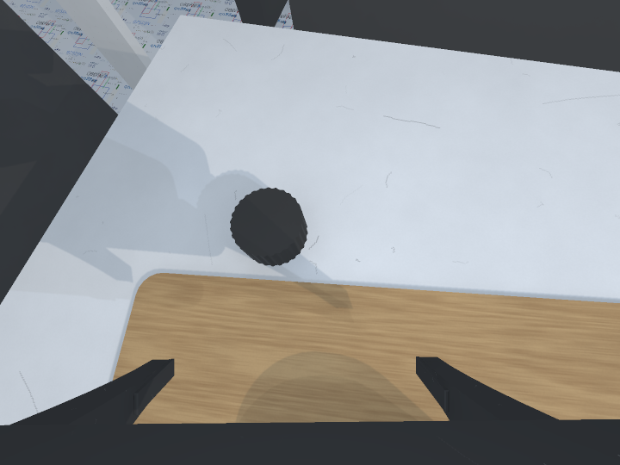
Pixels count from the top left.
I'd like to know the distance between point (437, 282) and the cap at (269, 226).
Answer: roughly 3.7 in
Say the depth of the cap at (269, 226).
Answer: I'd say 6.4 in.
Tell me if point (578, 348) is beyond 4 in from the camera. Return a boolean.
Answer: true
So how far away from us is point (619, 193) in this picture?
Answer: The camera is 6.6 in from point (619, 193).
